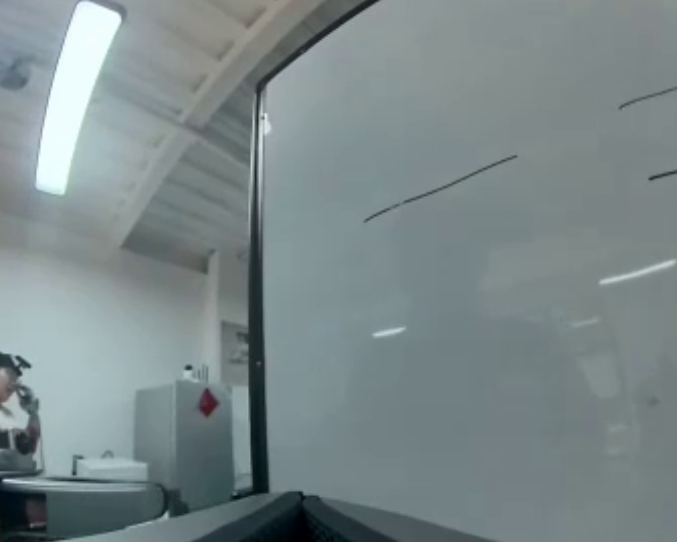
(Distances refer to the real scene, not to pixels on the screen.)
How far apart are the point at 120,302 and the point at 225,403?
144.4 centimetres

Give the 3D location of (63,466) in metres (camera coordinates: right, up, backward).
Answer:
(-2.188, -1.446, -1.534)

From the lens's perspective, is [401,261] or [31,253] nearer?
[401,261]

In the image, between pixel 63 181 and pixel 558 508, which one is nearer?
pixel 558 508

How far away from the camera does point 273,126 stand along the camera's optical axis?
44.2cm

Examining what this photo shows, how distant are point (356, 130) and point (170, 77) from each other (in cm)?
202.3

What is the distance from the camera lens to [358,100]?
347 mm

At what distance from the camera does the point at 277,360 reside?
0.28 m

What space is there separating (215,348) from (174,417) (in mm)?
1093

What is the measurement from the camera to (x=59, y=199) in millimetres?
2165

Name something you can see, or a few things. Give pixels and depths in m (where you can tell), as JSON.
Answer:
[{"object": "ceiling strip light", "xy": [77, 83]}, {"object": "whiteboard", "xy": [572, 328], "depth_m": 0.159}]

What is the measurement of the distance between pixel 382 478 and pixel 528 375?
0.12 m

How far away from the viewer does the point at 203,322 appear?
311.3 centimetres

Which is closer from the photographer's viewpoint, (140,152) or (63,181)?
(63,181)

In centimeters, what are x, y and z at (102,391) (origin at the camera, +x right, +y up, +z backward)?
(-204.6, -96.0, -204.8)

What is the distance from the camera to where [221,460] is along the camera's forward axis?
6.533ft

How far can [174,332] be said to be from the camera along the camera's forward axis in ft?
9.24

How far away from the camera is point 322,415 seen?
232 mm
